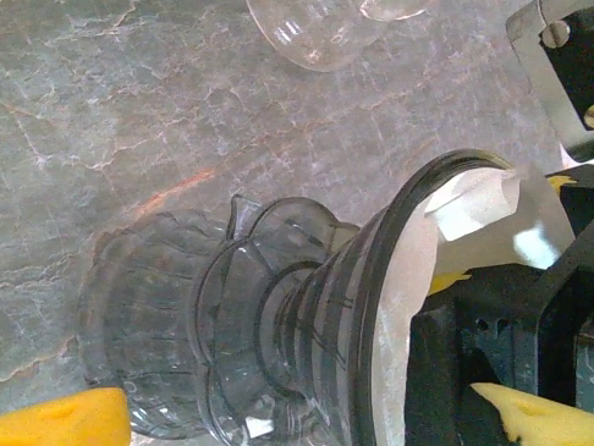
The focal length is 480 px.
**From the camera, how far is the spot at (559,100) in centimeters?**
10.8 cm

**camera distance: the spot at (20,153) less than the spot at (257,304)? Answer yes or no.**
no

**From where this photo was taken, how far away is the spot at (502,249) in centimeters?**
13.0 cm

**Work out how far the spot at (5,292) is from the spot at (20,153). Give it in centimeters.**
6.1 cm

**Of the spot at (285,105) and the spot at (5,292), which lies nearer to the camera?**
the spot at (5,292)

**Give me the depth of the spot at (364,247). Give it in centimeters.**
10.2 cm

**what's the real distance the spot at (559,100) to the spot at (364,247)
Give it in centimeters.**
5.5 cm

